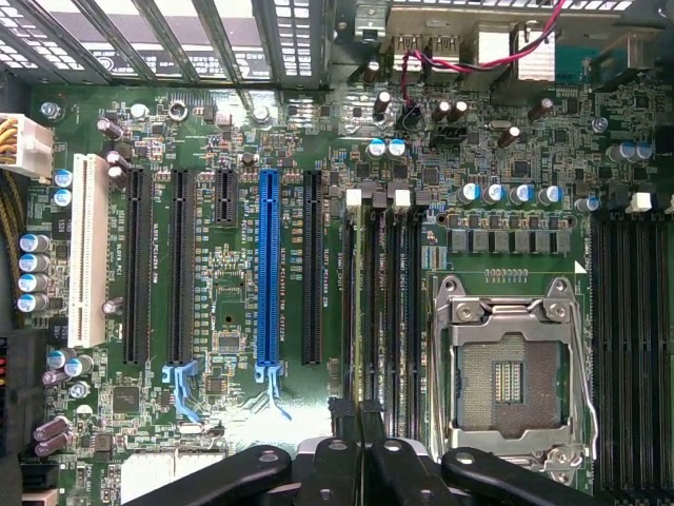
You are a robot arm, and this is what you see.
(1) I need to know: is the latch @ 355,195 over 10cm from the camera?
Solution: yes
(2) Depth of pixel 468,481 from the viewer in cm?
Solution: 8.9cm
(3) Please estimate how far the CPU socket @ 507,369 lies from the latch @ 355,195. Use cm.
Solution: 11.2cm
